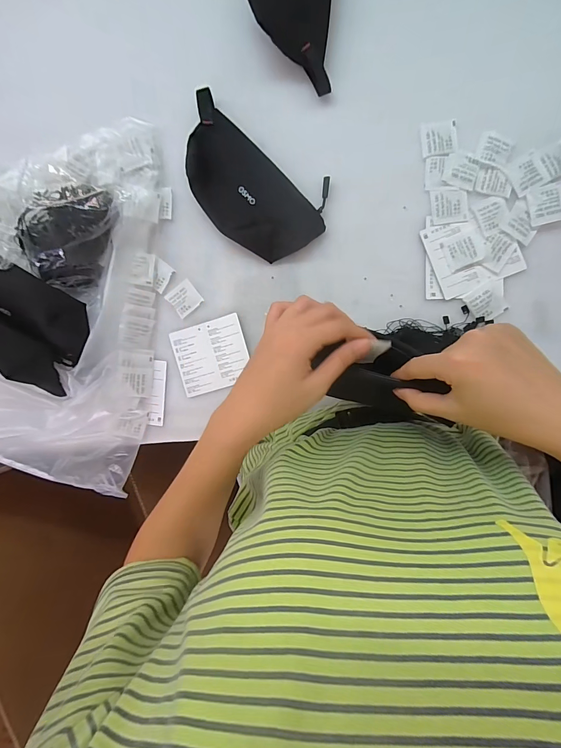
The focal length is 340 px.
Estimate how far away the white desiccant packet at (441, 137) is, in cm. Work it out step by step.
Edge pixels: (420, 142), (457, 136)
Physical span ≈ 4.4 cm
Span in the image = √((457 − 420)² + (142 − 136)²) = 37 px
Depth = focal length × physical span ÷ span in the image = 340 × 4.4 ÷ 37 = 40.4 cm
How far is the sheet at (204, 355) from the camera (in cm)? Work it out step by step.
Edge pixels: (177, 366), (246, 345)
Physical span ≈ 9.6 cm
Span in the image = √((246 − 177)² + (366 − 345)²) = 72 px
Depth = focal length × physical span ÷ span in the image = 340 × 9.6 ÷ 72 = 45.3 cm
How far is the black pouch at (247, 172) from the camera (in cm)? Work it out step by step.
Edge pixels: (196, 92), (325, 230)
Physical span ≈ 23.2 cm
Span in the image = √((325 − 196)² + (230 − 92)²) = 189 px
Depth = focal length × physical span ÷ span in the image = 340 × 23.2 ÷ 189 = 41.7 cm
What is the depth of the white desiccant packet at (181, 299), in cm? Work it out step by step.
Edge pixels: (174, 286), (194, 311)
Physical span ≈ 4.1 cm
Span in the image = √((194 − 174)² + (311 − 286)²) = 32 px
Depth = focal length × physical span ÷ span in the image = 340 × 4.1 ÷ 32 = 43.6 cm
